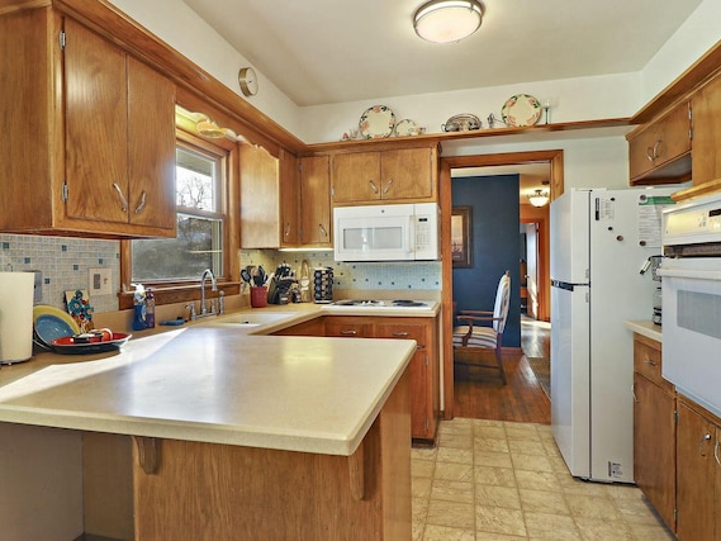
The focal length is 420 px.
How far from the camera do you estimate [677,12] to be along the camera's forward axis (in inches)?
84.1

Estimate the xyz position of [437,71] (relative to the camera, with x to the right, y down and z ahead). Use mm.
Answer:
(512, -1319, 2809)

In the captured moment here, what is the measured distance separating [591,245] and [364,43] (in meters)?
1.71

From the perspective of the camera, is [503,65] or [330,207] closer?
[503,65]

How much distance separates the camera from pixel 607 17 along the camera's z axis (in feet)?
7.16

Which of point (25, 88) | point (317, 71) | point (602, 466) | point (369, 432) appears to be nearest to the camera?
point (369, 432)

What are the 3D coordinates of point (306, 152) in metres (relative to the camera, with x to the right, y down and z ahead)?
(-0.44, -0.94, 3.39)

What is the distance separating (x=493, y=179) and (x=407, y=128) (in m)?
2.97

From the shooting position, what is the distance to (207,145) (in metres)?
2.94

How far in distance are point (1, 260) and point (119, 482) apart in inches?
38.9

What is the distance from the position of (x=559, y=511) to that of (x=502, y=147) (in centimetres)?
243

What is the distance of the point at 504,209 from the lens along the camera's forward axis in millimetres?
5748

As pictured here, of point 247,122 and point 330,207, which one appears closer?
point 247,122

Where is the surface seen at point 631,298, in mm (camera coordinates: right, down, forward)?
(1470, 151, 2302)

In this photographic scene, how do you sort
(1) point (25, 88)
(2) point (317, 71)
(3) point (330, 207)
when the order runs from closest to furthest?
(1) point (25, 88) < (2) point (317, 71) < (3) point (330, 207)

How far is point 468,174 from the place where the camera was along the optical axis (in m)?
5.65

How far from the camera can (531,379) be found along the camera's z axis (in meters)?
4.49

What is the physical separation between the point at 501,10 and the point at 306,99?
1.61 meters

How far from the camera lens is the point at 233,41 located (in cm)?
239

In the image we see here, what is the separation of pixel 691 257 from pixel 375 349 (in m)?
1.21

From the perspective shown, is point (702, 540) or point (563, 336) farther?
point (563, 336)

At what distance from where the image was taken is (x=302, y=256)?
3705 millimetres

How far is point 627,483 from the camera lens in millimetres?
2349
